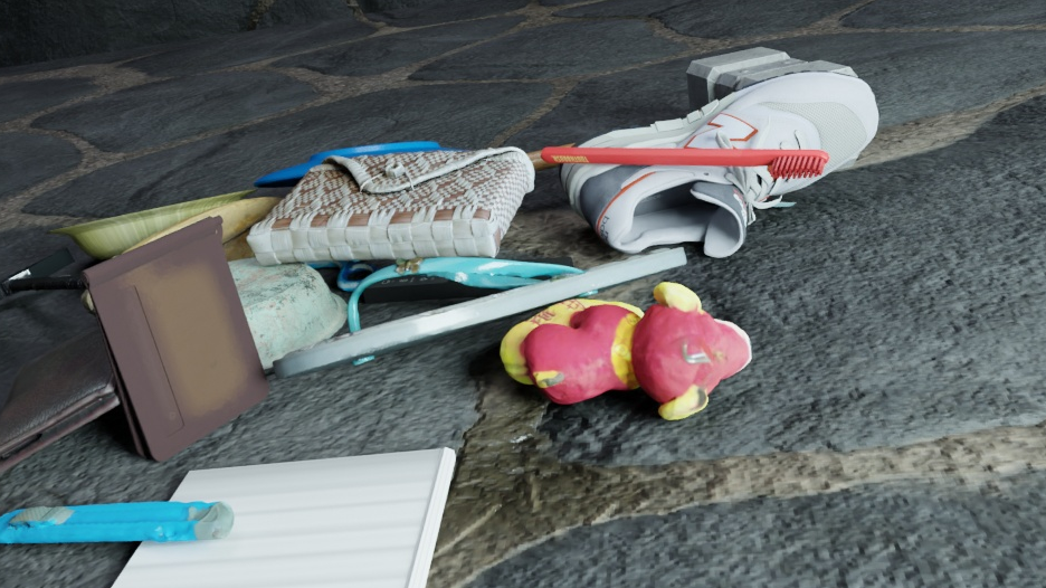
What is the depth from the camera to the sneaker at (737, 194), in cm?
74.1
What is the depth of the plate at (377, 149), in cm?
94.7
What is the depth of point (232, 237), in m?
0.80
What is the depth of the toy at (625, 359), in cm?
54.5
